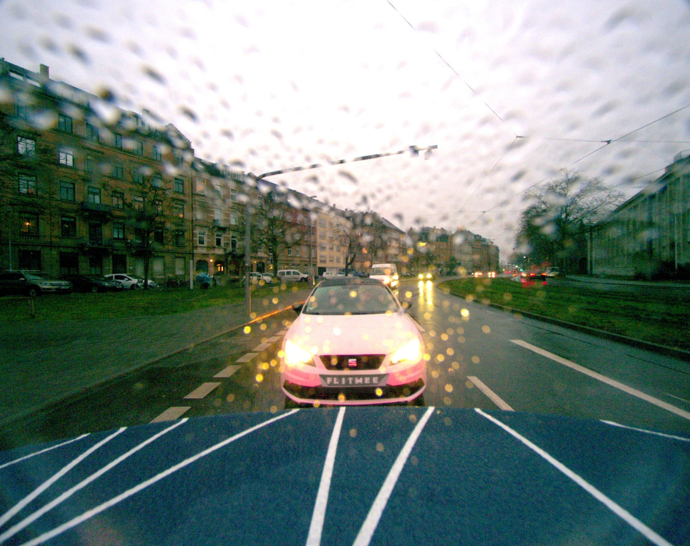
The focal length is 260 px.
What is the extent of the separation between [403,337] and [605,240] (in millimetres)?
79466

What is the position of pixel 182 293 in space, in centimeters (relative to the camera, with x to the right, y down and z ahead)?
(-1201, 148, 1930)

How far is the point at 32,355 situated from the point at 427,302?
1380cm

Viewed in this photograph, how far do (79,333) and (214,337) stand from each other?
3.59 m

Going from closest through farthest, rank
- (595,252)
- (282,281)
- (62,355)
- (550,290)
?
(62,355)
(550,290)
(282,281)
(595,252)

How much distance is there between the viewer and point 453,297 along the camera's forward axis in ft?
50.9

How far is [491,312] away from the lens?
33.0ft

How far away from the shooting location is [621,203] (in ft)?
124

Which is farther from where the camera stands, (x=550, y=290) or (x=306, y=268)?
(x=306, y=268)

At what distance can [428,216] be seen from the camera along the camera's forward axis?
2154cm

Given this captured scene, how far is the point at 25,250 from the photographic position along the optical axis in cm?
2379

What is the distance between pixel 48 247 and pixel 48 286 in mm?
13934

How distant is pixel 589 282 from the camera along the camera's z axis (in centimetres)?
2743

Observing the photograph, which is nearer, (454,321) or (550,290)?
(454,321)

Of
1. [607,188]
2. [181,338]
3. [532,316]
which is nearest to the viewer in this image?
[181,338]

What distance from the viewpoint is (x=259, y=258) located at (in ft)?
149

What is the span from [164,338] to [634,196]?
6073cm

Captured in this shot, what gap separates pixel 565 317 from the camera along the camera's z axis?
8.26 metres

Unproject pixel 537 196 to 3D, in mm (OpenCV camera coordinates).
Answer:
(32843, -12963, 45032)

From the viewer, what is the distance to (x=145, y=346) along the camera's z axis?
6035 millimetres

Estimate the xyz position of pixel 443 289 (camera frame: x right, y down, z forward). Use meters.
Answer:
(8.00, 1.31, 21.29)

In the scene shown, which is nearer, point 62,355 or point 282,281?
point 62,355

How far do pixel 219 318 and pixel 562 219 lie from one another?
5317cm
